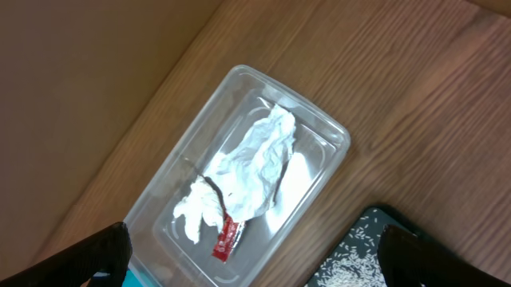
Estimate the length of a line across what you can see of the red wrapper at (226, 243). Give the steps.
Physical size ~ 5.8 cm
Edge pixels: (221, 260), (234, 222)
Size in pixels = sqrt((234 - 221)**2 + (260 - 222)**2) = 40 px
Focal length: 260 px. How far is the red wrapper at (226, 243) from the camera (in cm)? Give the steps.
Depth = focal length * physical size / size in pixels = 260 * 5.8 / 40 = 37.7 cm
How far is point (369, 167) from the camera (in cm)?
37.8
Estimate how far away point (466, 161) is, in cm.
34.4
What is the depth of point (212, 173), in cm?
43.9
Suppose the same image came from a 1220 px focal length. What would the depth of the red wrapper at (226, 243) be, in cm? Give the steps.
Depth = focal length * physical size / size in pixels = 1220 * 5.8 / 40 = 176.9 cm
